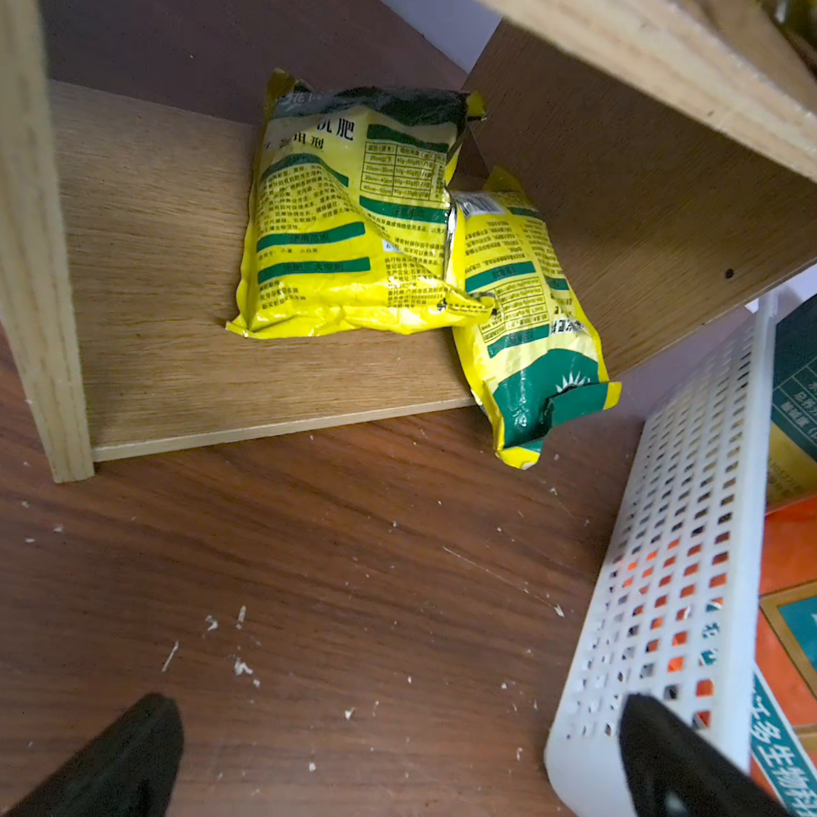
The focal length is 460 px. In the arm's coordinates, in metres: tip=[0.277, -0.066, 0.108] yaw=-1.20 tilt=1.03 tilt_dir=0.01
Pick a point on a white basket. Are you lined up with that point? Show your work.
White basket: pixel (679, 566)
Spot straight below the gripper: (261, 681)
Offset right in the image: about 0.152 m
Offset up in the image: about 0.041 m
Image right, in the arm's axes = (cos(yaw), sin(yaw)) = (cos(-1.20), sin(-1.20)) = (0.362, -0.932)
Image up, in the arm's axes = (-sin(yaw), cos(yaw)) = (0.932, 0.362)
Move = offset right * image right + offset up * image up = 0.152 * (0.362, -0.932) + 0.041 * (0.932, 0.362) = (0.093, -0.127) m
Target = tip + move = (0.277, -0.066) + (0.093, -0.127) = (0.370, -0.193) m
Length of the move = sqrt(0.093^2 + (-0.127)^2) = 0.157 m
Lined up (within 0.02 m)? 0.157 >= 0.02, so no
